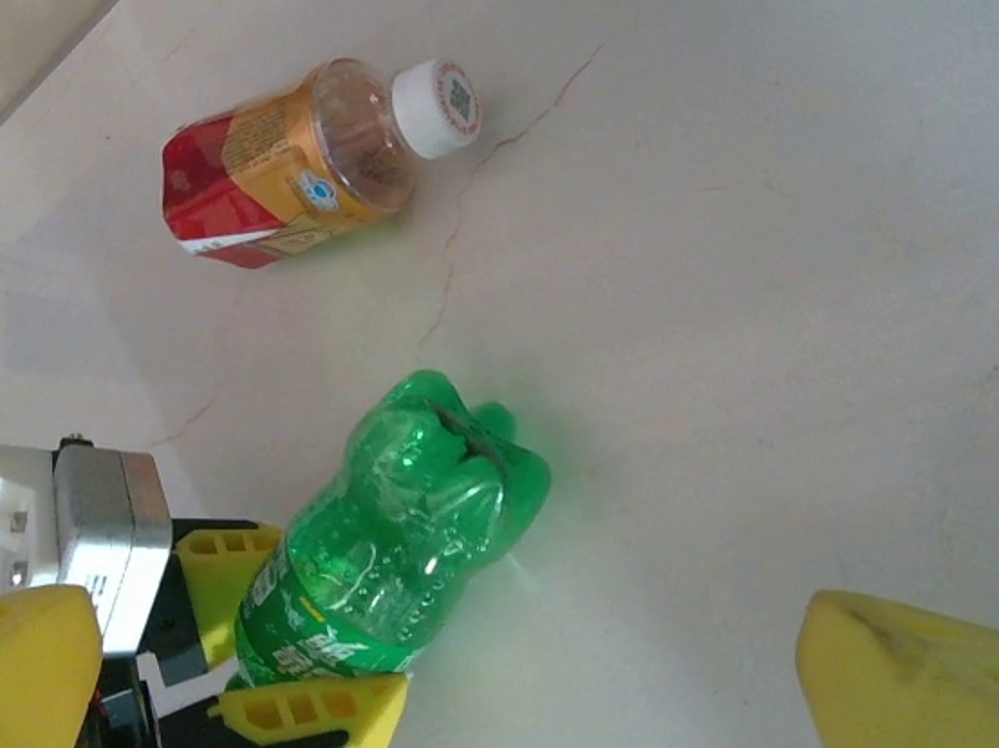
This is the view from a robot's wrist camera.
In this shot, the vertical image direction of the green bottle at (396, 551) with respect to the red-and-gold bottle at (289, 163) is down.
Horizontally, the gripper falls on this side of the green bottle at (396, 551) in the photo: right
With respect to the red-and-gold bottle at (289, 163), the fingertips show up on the right side of the frame.
